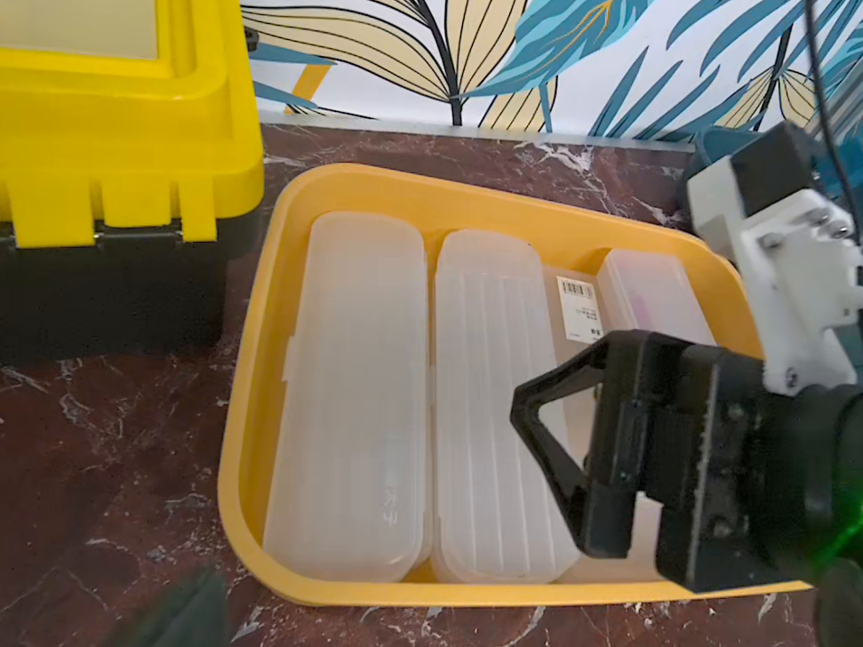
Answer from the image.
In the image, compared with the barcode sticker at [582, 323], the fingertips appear lower.
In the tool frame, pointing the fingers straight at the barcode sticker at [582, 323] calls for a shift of 4.8 centimetres right and 16.1 centimetres down.
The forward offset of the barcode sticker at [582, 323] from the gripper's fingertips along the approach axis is 31.3 centimetres.
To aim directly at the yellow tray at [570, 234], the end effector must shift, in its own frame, down.
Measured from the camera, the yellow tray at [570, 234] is 46.2 centimetres away.
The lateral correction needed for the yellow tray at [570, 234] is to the right.
